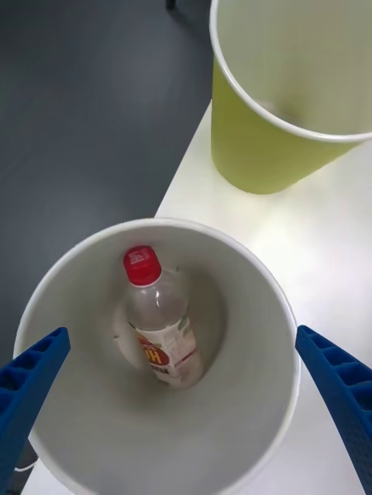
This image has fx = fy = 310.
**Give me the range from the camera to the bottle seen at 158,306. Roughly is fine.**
29 centimetres.

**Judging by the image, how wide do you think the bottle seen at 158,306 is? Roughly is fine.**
6 centimetres.

